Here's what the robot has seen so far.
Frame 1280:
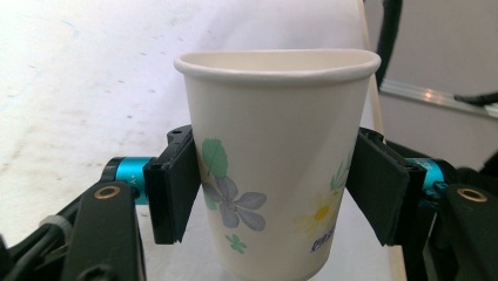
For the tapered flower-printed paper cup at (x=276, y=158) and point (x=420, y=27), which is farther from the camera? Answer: point (x=420, y=27)
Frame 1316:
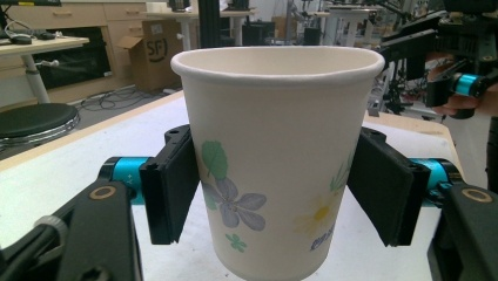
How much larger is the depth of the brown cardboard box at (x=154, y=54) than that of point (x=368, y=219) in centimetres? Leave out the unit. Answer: 213.8
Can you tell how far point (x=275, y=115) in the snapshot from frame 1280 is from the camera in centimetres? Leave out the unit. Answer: 6.2
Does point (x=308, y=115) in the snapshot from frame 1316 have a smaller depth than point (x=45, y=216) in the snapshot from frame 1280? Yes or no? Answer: yes
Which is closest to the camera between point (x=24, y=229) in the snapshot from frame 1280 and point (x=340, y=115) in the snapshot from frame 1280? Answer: point (x=340, y=115) in the snapshot from frame 1280
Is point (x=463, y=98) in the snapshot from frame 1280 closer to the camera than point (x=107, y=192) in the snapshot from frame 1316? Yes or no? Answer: no
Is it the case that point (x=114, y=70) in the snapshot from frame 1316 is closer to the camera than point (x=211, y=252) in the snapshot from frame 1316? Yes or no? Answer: no
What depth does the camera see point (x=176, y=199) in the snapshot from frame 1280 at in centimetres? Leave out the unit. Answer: 7.6
